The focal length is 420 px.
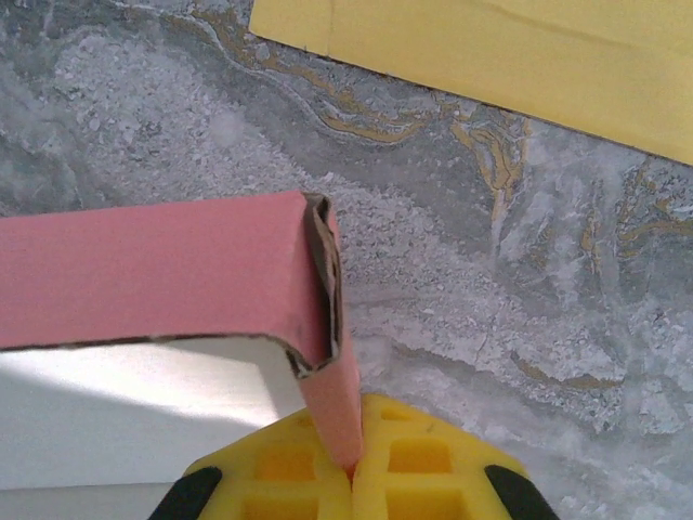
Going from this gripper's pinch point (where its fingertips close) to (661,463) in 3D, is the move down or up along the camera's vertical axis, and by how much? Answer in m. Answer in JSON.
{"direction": "down", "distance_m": 0.036}

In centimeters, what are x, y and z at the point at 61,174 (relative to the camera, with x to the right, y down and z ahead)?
(-10.4, -3.1, 15.1)

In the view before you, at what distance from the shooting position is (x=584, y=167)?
14.2cm

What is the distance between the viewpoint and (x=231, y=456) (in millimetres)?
67

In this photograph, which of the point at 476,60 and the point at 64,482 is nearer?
the point at 476,60

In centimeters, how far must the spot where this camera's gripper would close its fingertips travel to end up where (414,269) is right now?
6.7

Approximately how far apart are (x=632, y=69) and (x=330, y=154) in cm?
9.9

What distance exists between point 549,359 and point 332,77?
12.3cm

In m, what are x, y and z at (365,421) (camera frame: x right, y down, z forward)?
(0.003, 0.030, 0.078)

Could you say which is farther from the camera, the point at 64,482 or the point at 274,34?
the point at 64,482

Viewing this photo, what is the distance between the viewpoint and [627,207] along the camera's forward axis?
14.3 centimetres

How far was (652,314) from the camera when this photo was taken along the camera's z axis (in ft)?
0.475

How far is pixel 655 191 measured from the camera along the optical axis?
5.58 inches

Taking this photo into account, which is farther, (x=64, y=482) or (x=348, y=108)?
(x=64, y=482)

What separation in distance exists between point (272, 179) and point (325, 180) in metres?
0.019

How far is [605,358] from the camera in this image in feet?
0.482

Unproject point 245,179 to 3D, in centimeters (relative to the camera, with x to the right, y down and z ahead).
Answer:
(-3.6, -2.8, 14.8)

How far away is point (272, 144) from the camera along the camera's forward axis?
0.147 m

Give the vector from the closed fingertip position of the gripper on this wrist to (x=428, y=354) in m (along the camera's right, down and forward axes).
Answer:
(0.027, -0.002, 0.056)

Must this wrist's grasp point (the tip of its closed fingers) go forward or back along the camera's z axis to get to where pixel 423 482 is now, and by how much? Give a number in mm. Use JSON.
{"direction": "back", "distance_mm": 34}

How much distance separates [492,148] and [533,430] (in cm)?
10.0

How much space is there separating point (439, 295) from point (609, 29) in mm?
98

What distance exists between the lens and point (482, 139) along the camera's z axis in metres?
0.143

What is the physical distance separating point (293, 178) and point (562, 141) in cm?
9.2

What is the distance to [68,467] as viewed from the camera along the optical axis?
0.542 feet
